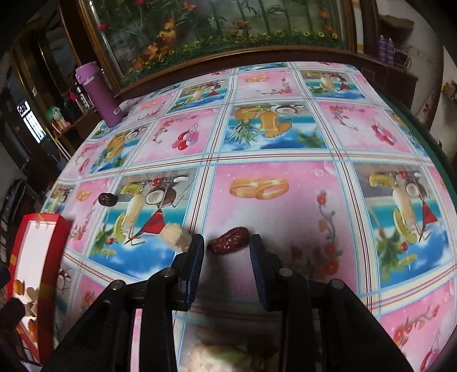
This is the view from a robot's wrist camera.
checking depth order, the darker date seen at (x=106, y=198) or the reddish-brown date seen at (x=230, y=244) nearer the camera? The reddish-brown date.
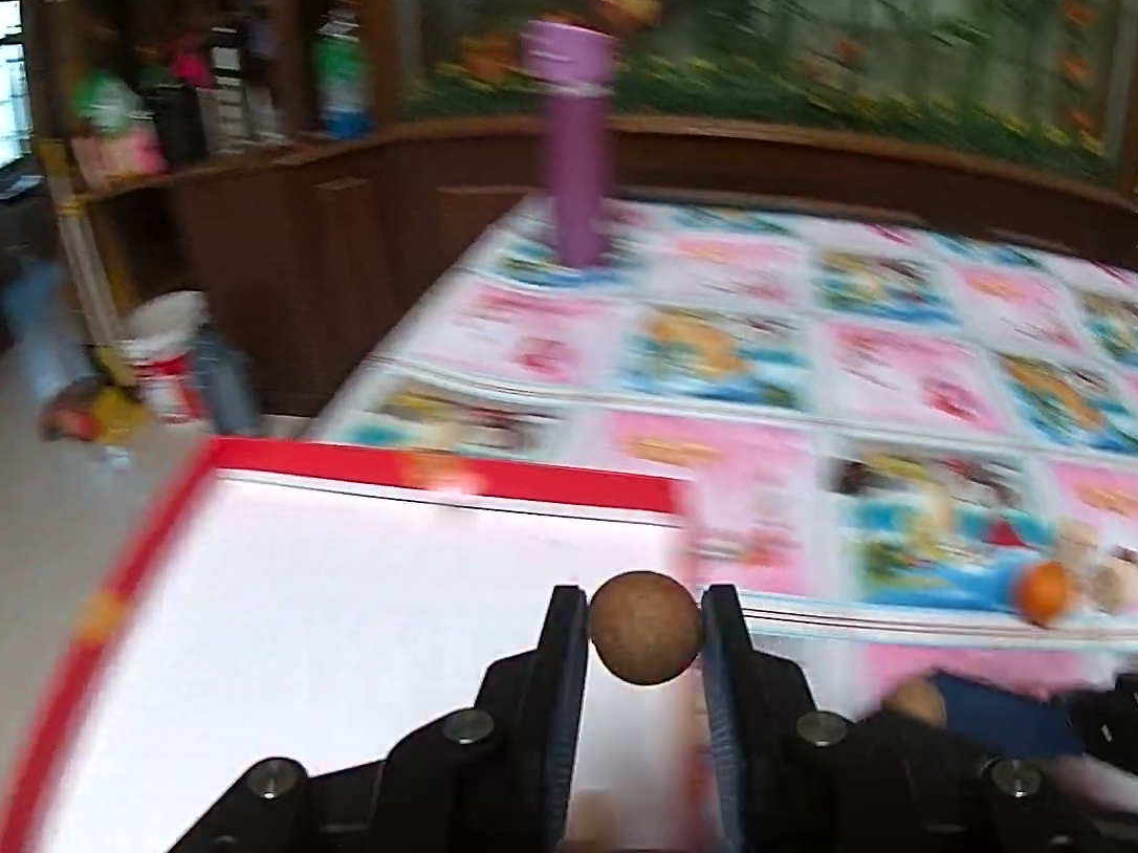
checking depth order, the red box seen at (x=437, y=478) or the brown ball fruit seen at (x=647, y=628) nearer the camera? The brown ball fruit.
